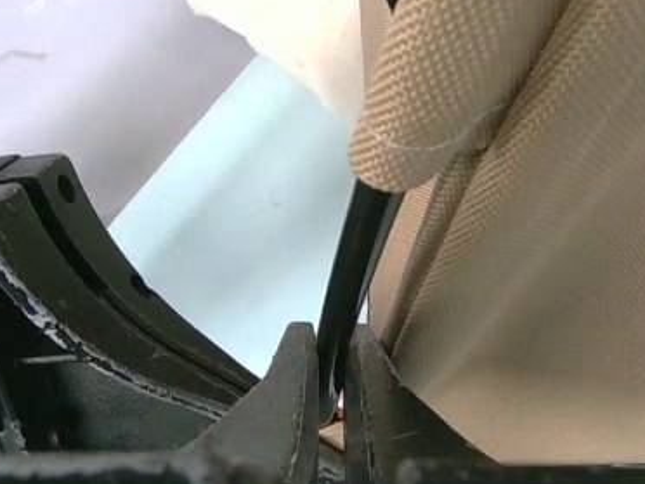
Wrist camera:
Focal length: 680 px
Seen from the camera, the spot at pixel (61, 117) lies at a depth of 56.9 centimeters.
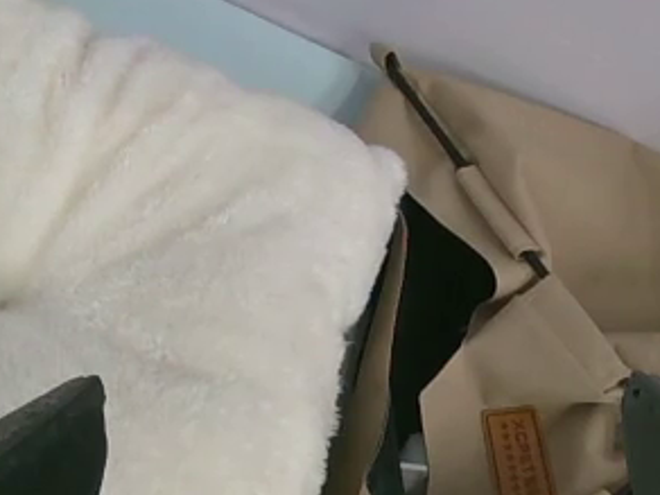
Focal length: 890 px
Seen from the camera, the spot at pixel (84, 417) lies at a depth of 14.0 centimeters.
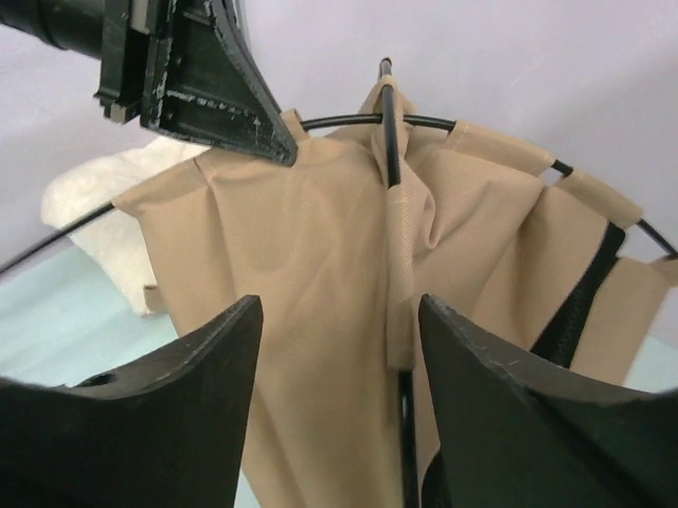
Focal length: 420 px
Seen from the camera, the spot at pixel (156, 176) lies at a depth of 26.1 centimeters.
